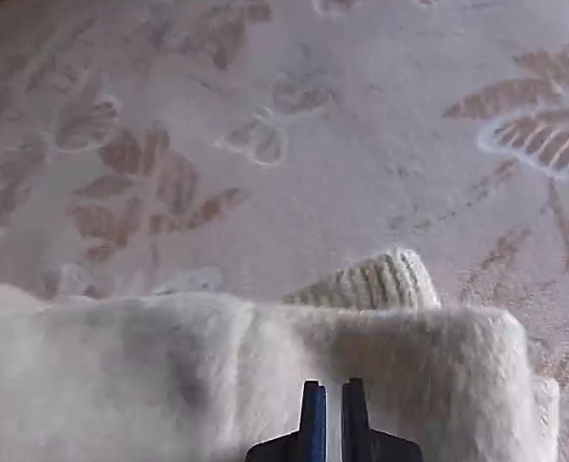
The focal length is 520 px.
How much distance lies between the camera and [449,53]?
0.898 feet

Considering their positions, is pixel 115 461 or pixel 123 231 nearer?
pixel 115 461

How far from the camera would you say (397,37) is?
29.6cm

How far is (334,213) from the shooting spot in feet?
0.791

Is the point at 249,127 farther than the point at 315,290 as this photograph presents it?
Yes

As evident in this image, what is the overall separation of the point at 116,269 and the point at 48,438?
117 millimetres

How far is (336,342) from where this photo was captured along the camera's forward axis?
160 millimetres

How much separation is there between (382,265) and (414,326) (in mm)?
46

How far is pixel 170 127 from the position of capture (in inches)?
12.76

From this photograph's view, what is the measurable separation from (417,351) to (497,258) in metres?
0.080

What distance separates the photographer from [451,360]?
0.131 m

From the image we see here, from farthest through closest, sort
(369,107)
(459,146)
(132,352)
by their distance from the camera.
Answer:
(369,107)
(459,146)
(132,352)

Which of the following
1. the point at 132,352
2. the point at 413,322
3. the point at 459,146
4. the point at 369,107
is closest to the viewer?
the point at 413,322

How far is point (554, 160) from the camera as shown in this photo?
0.213 metres

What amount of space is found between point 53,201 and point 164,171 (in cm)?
9.1

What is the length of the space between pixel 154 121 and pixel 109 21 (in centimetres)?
20.5

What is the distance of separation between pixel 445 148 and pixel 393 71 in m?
0.066

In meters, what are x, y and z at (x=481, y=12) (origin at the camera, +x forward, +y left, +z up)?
(0.286, -0.116, 0.135)

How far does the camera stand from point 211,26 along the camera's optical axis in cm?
38.0

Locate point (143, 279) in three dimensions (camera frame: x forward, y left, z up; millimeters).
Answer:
(263, 73, -24)

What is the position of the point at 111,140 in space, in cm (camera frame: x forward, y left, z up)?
(34.3, 11.8, 6.2)

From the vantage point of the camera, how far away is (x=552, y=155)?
0.215 metres
